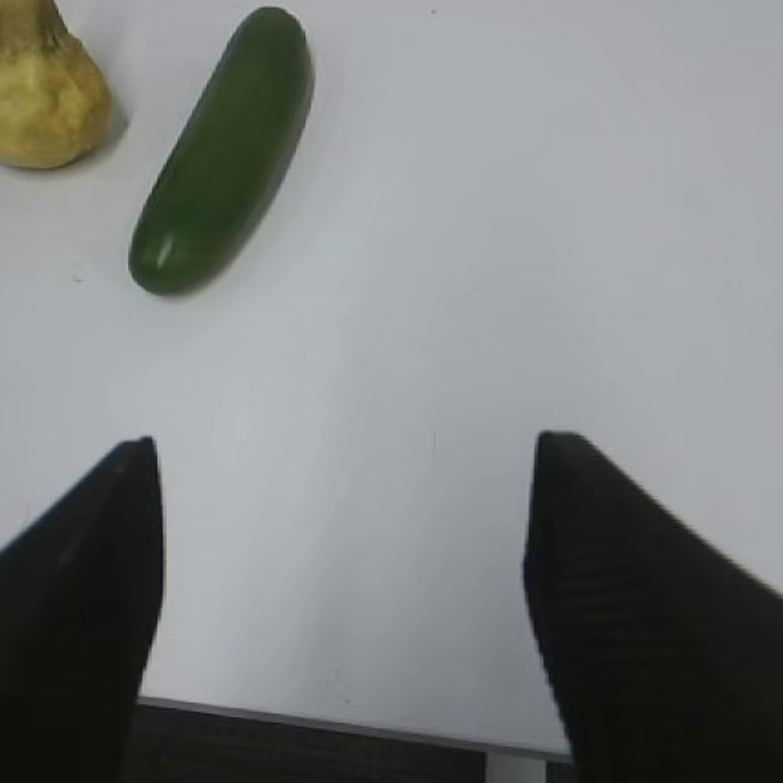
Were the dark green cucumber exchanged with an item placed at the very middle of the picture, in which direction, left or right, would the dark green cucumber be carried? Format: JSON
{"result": "right"}
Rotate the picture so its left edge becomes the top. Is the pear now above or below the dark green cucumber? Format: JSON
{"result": "above"}
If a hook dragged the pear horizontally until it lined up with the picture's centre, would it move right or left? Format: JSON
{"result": "right"}
